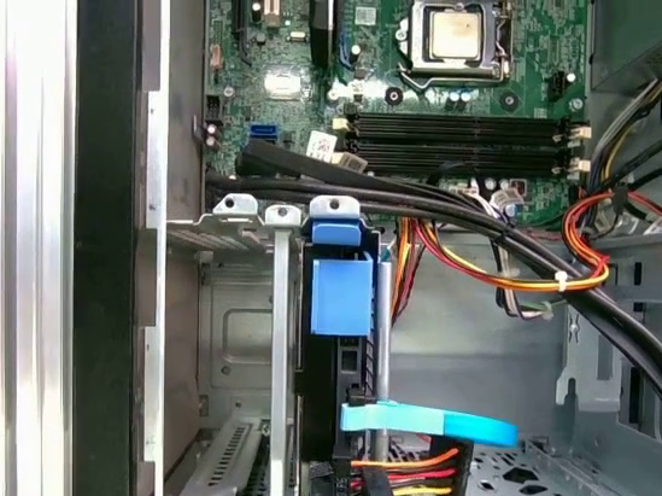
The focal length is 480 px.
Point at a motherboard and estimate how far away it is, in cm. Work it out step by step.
Location: (414, 89)
Opposite edges: (207, 104), (584, 112)
Span in pixels = √((584 - 207)² + (112 - 104)²) = 377 px
True span ≈ 24.4 cm
Distance from the camera = focal length × true span / span in pixels = 480 × 24.4 / 377 = 31.1 cm
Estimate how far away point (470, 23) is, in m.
0.303
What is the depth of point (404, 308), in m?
0.326
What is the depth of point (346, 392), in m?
0.171
